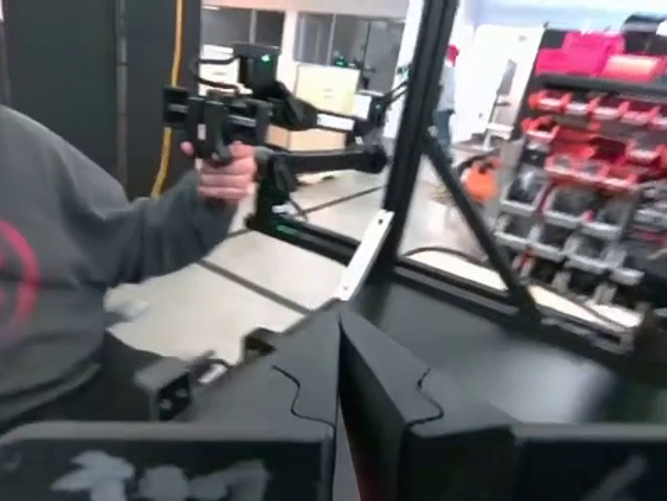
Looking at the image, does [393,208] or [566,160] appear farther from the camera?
[566,160]

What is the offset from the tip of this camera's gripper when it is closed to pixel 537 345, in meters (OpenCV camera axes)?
(0.258, 0.103, 0.488)

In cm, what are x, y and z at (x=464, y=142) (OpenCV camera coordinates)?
(129.6, -107.9, 463.3)

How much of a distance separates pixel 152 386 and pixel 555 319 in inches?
20.85

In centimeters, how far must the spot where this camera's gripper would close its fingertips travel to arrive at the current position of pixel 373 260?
57.5

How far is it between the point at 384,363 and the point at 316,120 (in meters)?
0.786

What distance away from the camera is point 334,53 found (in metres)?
4.163

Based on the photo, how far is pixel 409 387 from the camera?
68 millimetres

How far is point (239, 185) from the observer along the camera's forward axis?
68.3cm

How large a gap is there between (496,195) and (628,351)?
6.219 feet

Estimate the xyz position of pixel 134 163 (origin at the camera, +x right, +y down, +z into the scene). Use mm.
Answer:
(-1173, -511, 2526)

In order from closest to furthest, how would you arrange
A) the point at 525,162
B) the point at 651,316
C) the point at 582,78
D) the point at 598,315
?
the point at 651,316 → the point at 598,315 → the point at 582,78 → the point at 525,162

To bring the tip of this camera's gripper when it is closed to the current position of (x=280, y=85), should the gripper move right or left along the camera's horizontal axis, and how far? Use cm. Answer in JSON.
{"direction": "left", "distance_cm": 8.5}

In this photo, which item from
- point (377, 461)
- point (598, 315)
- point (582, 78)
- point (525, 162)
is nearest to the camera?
point (377, 461)

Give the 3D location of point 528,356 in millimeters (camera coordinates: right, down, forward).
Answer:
(236, 130, 570)

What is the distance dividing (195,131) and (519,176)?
1985 millimetres

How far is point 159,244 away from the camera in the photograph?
28.91 inches

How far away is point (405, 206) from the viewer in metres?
0.686

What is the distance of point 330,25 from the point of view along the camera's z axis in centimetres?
407.5

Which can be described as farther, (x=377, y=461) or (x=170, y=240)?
(x=170, y=240)

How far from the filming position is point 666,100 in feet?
6.330

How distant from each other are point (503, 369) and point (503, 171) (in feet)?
6.583

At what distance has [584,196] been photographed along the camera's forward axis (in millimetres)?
2133

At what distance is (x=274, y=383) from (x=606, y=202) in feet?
7.828

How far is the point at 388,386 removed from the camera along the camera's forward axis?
6.8 centimetres

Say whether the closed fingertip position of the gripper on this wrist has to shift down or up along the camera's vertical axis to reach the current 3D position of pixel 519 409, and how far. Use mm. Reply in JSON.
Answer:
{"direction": "down", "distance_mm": 143}

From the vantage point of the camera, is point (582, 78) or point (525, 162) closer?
point (582, 78)
